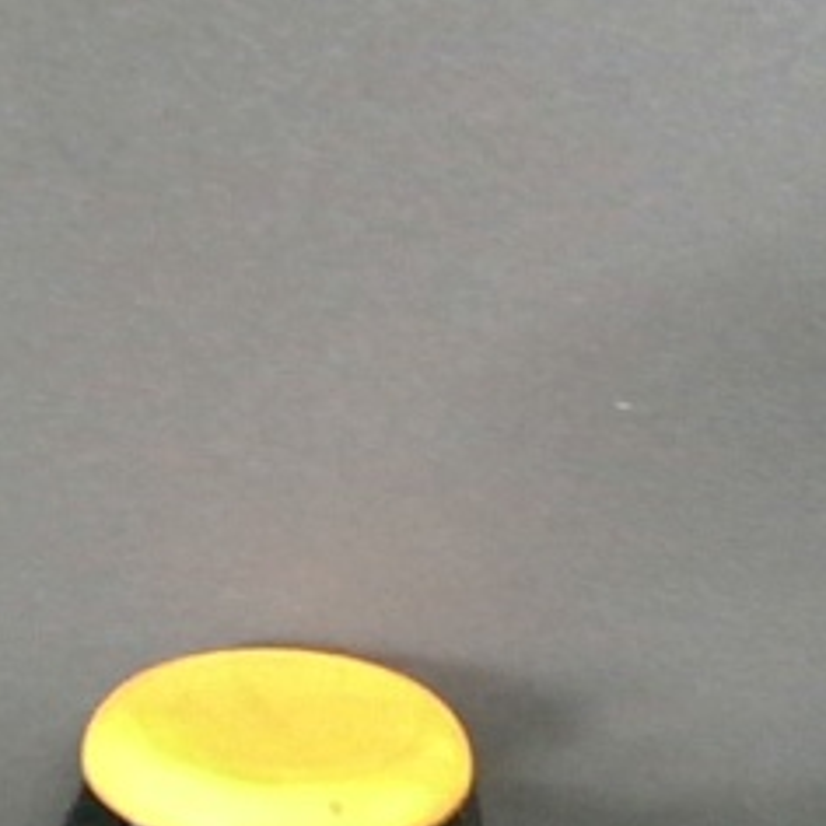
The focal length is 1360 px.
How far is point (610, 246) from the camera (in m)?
0.150
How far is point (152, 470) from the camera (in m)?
0.155
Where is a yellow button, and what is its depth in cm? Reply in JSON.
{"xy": [264, 757], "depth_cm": 13.4}
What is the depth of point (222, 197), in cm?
15.1
